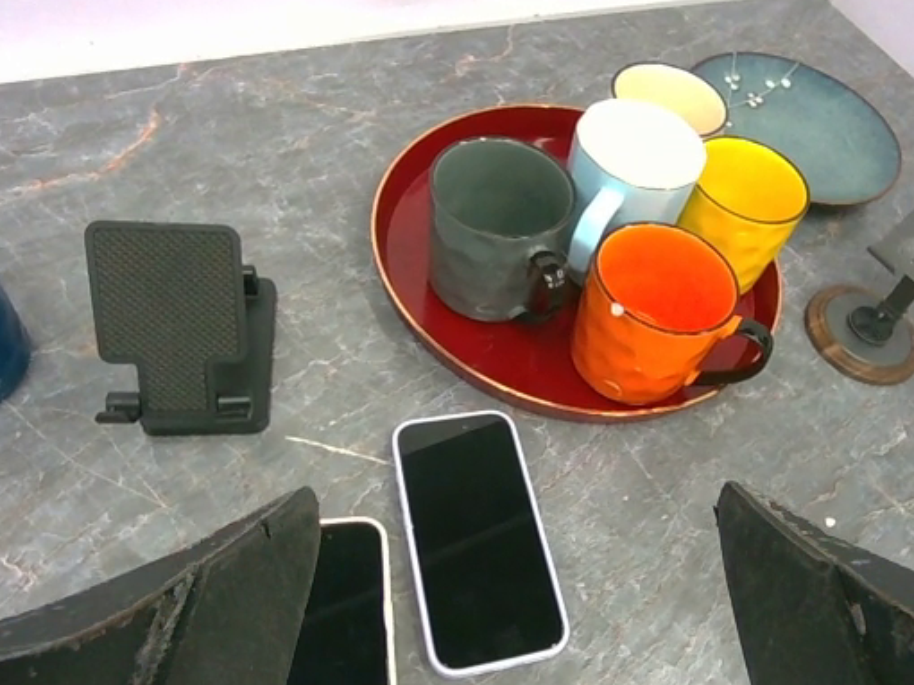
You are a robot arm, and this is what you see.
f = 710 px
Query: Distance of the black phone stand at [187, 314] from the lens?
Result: Maybe 34.0 cm.
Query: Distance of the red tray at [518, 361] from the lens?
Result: Maybe 46.6 cm.
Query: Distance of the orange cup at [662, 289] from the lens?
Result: Maybe 46.9 cm.
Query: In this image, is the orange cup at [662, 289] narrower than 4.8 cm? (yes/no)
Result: No.
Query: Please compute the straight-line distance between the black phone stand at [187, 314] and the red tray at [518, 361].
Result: That's roughly 20.4 cm.
